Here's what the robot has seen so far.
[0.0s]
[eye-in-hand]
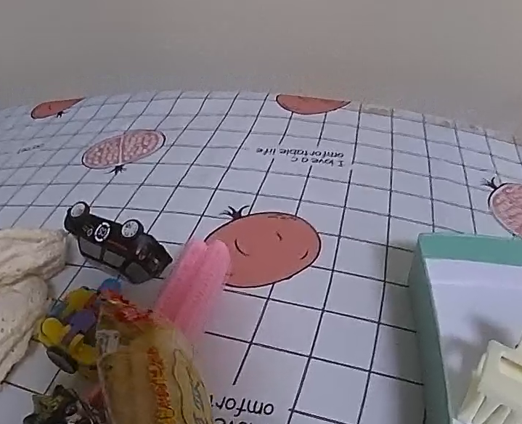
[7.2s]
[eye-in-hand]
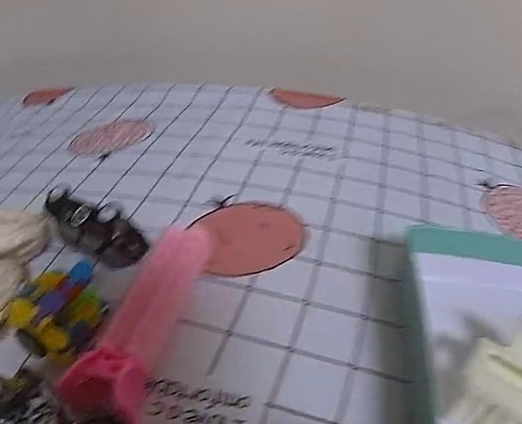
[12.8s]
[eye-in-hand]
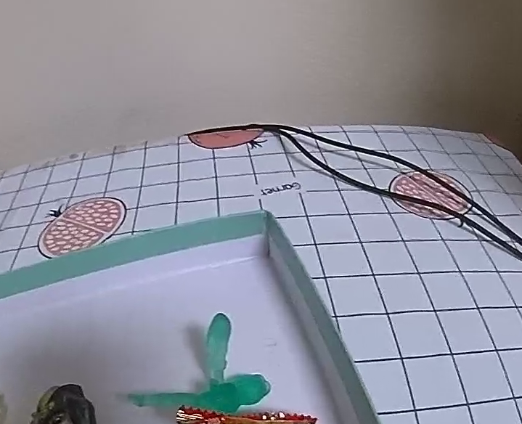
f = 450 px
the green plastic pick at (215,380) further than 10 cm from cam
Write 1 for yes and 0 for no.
1
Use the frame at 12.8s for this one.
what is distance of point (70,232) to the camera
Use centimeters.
30.2 cm.
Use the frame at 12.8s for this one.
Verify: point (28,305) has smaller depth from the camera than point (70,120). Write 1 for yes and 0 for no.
1
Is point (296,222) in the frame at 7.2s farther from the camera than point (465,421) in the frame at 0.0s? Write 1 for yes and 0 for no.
1
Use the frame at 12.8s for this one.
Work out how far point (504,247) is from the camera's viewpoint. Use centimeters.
27.5 cm.
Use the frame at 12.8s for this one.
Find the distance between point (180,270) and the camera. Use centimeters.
25.4 cm.
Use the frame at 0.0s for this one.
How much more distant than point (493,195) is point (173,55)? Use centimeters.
16.5 cm.
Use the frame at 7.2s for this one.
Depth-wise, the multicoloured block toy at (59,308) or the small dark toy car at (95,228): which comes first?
The multicoloured block toy.
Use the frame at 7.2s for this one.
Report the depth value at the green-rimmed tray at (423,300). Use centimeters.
17.3 cm.
